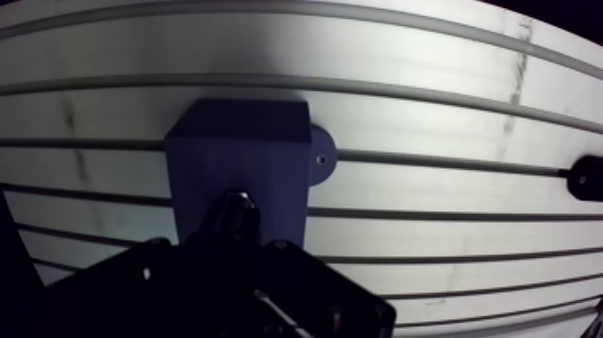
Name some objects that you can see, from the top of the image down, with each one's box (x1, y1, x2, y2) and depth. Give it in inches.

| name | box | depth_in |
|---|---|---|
| black plastic part | [164, 99, 312, 245] | 6.5 |
| black plastic part | [567, 156, 603, 201] | 9.4 |

